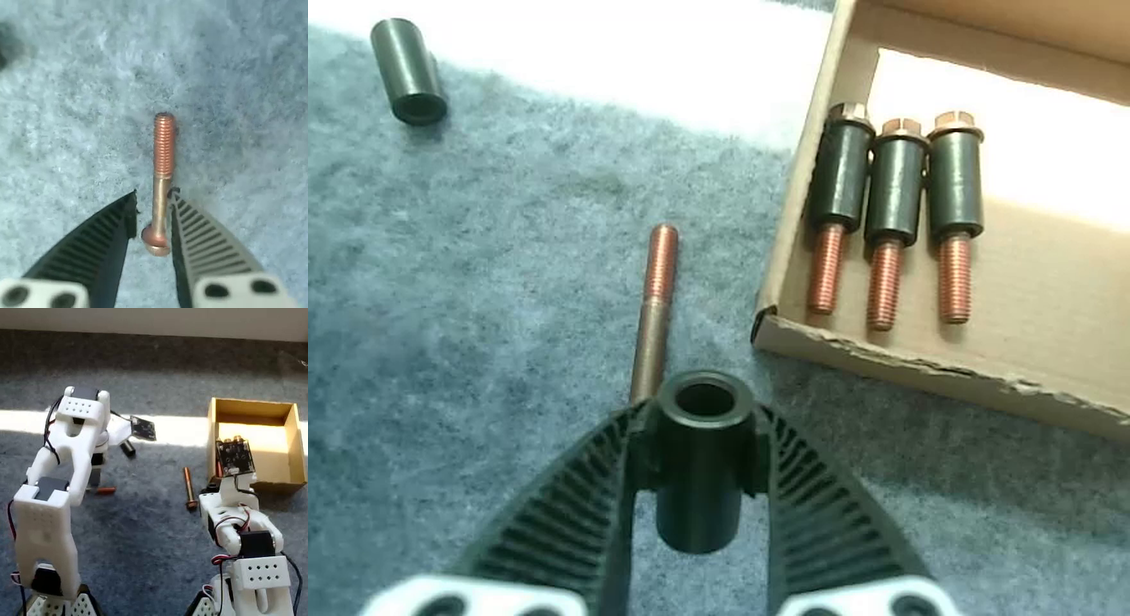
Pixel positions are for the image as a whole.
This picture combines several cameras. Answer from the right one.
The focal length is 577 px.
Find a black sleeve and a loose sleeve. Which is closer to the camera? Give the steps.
Black sleeve: at (697, 463), depth ~ 11.3 cm
Loose sleeve: at (410, 71), depth ~ 20.1 cm
Depths: 11.3 < 20.1
Closer to the camera: black sleeve
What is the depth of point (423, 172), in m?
0.21
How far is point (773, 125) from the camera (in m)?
0.22
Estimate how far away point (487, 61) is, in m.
0.22
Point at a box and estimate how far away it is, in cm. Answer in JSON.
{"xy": [1078, 296], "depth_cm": 20.8}
